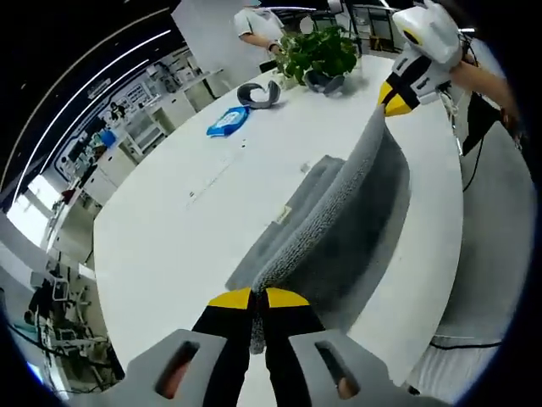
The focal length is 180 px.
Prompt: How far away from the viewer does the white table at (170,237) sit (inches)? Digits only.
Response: 15.0

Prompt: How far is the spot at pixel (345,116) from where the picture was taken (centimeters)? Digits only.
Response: 45.4

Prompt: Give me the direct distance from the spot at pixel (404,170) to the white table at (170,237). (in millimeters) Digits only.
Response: 522

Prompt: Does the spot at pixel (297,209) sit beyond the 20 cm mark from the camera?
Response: Yes

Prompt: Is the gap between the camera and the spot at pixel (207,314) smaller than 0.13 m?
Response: Yes

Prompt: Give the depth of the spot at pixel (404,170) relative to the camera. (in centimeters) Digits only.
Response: 25.9

